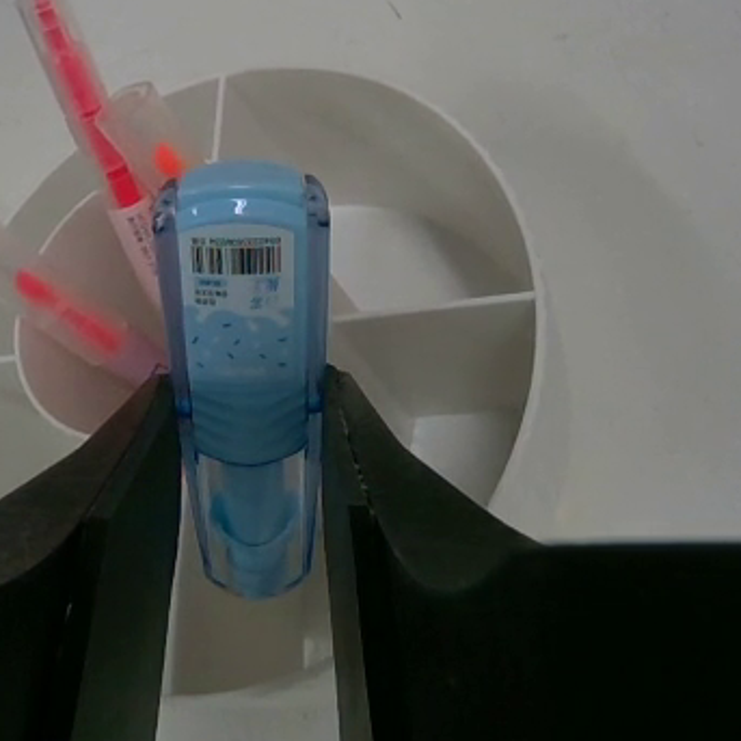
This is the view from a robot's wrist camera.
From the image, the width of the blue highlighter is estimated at 2.4cm.
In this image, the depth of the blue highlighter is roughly 13.1cm.
